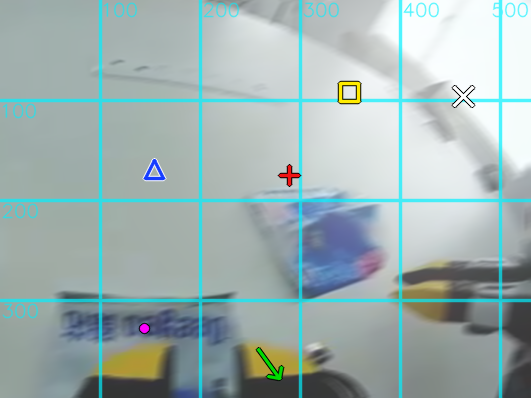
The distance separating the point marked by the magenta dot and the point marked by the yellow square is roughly 79.7 centimeters.
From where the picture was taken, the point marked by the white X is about 202.3 centimeters away.
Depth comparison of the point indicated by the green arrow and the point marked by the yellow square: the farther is the point marked by the yellow square.
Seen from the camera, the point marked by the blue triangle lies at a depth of 25.6 centimeters.
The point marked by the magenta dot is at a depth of 15.1 centimeters.
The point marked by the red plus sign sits 35.5 centimeters from the camera.
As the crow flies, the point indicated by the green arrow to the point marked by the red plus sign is 28.2 centimeters.
